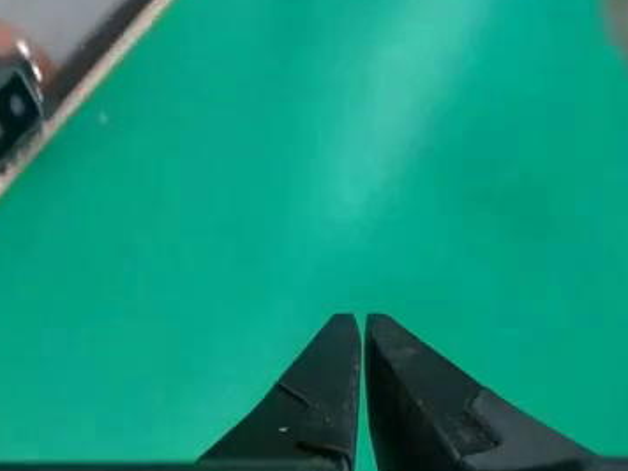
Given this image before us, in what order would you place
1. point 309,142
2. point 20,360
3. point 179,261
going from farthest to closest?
point 309,142 > point 179,261 > point 20,360

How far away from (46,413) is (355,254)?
0.178 meters

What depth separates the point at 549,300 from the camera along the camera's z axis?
13.11 inches

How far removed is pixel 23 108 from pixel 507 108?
0.307m

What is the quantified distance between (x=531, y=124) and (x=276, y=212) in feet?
0.634

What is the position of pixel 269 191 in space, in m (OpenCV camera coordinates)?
(-0.027, -0.026, 0.344)

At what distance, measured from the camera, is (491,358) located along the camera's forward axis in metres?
0.311

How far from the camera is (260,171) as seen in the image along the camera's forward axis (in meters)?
0.350

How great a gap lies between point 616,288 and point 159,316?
0.267 meters

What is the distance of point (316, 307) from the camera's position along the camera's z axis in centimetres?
31.3

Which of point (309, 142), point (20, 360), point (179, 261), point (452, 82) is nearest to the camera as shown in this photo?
point (20, 360)

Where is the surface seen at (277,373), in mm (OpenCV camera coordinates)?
(-19, 71, 294)

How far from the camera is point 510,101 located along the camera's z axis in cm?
40.6

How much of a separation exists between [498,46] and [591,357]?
0.780 ft

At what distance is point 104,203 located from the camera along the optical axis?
0.326 metres

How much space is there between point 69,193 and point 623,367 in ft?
1.078

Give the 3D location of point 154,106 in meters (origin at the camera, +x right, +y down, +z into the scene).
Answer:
(-0.100, -0.081, 0.363)

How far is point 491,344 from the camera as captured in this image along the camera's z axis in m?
0.315

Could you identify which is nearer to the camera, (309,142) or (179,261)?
(179,261)

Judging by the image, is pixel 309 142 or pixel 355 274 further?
pixel 309 142

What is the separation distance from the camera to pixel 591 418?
30.3 centimetres

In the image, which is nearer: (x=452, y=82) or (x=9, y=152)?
(x=9, y=152)

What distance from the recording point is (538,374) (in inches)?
12.24
